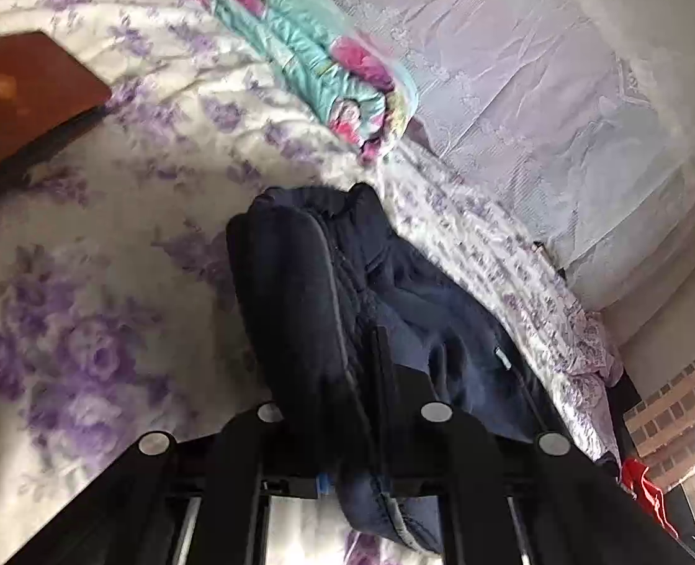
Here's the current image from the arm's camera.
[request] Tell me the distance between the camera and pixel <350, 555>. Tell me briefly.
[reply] 14 cm.
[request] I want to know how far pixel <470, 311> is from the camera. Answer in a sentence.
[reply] I'd estimate 27 cm.
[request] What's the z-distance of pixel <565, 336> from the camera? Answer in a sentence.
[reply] Its depth is about 91 cm.
